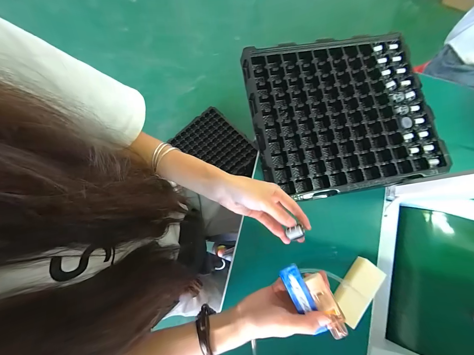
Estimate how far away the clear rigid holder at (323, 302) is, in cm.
25.3
